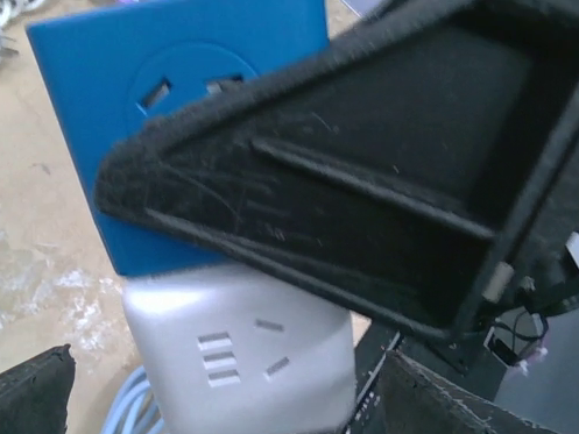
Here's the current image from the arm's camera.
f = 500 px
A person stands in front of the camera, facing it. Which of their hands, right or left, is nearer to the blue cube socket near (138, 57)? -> Right
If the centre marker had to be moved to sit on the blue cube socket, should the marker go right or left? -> Left
